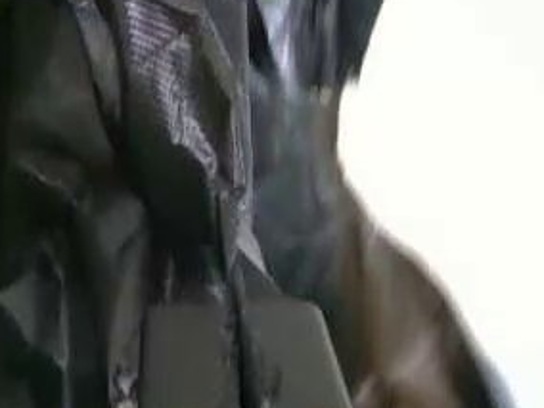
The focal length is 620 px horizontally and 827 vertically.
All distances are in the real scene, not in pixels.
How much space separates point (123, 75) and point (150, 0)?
0.01 meters

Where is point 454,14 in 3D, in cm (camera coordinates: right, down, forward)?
(9.1, -7.0, 33.8)

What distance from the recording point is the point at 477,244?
422 mm

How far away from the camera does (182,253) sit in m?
0.14

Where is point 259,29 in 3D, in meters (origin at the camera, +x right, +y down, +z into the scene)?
(-0.005, -0.051, 0.251)

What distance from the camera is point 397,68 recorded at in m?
0.33

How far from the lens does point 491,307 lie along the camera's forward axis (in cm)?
45.6

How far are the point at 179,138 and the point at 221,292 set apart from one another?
2.7 centimetres

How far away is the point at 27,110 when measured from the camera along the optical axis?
0.489ft

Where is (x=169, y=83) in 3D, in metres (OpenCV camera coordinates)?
(-0.023, -0.020, 0.138)

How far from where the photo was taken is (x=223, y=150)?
136mm

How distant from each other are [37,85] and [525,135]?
0.33m

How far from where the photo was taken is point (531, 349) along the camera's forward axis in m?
0.50

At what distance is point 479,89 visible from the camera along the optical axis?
1.208 ft

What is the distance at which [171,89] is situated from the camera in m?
0.14
